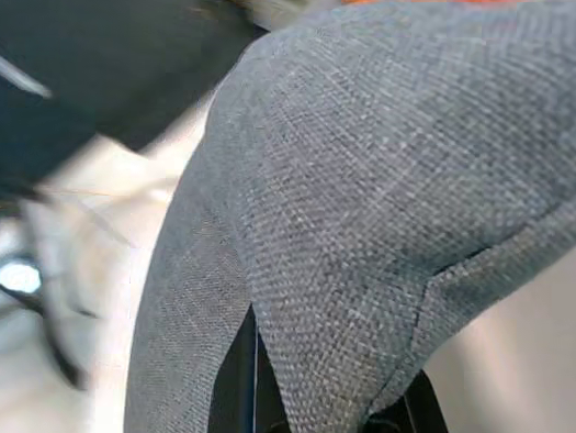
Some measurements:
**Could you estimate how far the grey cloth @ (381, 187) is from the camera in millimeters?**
62 mm

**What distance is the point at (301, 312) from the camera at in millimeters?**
63 mm

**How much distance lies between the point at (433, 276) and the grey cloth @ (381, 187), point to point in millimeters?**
14 mm

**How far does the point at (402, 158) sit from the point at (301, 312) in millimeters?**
26 mm

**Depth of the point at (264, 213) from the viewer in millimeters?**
73 mm

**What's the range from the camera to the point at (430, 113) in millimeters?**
63 mm

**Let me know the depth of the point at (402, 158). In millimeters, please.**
62 mm

